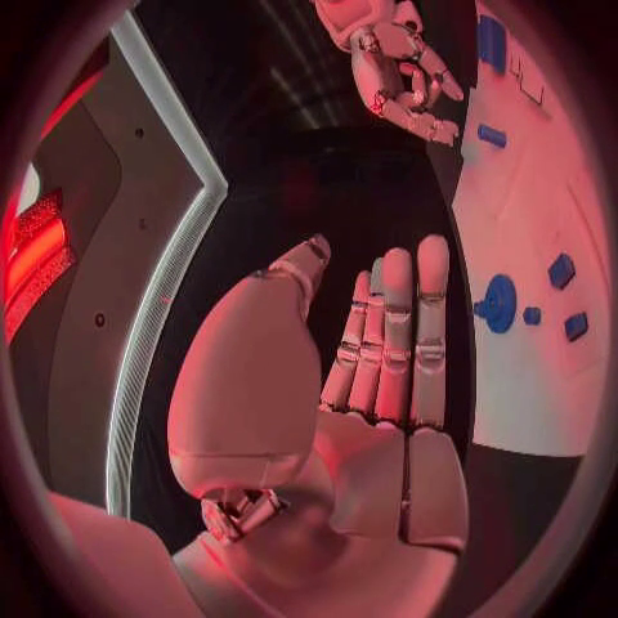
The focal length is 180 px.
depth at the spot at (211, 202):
4 ft
